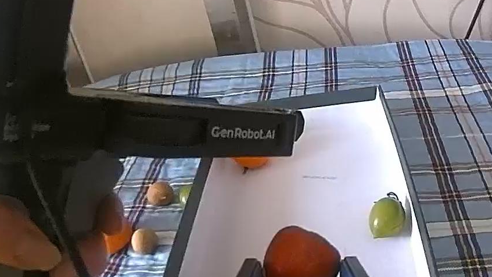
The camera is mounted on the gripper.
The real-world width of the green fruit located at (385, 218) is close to 0.03 m.
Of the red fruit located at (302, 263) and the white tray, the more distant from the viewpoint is the white tray.
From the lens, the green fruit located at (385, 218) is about 0.31 m away.
